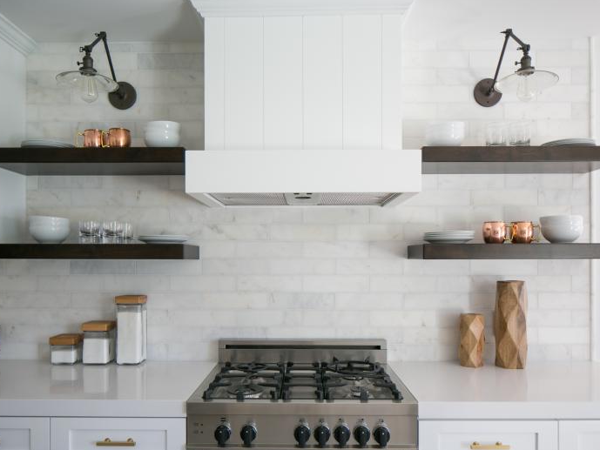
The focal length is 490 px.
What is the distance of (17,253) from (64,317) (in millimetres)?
478

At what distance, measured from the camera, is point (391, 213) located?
2505 millimetres

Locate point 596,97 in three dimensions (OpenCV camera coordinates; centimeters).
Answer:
(151, -65, 250)

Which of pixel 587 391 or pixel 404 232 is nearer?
pixel 587 391

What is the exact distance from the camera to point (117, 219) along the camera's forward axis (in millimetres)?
2552

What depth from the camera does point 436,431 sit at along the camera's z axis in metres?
1.82

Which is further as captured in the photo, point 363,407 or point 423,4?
point 423,4

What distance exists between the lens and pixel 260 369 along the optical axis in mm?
2326

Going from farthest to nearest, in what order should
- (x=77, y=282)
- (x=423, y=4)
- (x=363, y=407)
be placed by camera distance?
(x=77, y=282), (x=423, y=4), (x=363, y=407)

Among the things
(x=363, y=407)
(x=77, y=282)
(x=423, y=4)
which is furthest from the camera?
(x=77, y=282)

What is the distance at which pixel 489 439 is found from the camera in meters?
1.82

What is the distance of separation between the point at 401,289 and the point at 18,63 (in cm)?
228

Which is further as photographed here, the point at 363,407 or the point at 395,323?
the point at 395,323

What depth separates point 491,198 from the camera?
250 centimetres

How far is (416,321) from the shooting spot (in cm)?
250

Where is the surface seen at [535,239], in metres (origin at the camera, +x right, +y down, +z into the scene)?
(1.17, 0.07, 2.43)

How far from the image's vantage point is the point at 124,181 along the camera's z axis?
8.37 feet

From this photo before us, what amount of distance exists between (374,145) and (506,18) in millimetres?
945

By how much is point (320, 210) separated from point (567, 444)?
1.45 metres

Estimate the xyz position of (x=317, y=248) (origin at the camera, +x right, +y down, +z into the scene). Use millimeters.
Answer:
(90, 121, 2513)

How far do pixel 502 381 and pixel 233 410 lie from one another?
1152 millimetres

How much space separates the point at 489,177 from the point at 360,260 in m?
0.78

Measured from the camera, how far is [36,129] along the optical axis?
8.46 ft
